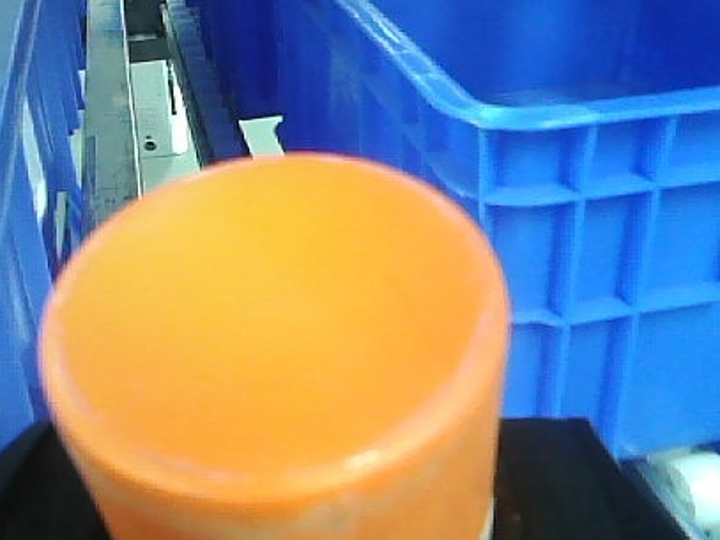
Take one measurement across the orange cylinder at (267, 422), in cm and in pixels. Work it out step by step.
Actual size ~ 4.0 cm
Endpoints: (55, 422), (497, 422)
Size in pixels = 497 - 55 = 442 px
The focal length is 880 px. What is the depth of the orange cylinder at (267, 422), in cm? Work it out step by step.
Distance from the camera = focal length * actual size / size in pixels = 880 * 4.0 / 442 = 8.0 cm
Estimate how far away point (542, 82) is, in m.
0.711
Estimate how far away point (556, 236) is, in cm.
29.3
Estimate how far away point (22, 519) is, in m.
0.092
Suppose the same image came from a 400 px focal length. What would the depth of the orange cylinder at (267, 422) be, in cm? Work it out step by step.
Distance from the camera = focal length * actual size / size in pixels = 400 * 4.0 / 442 = 3.6 cm
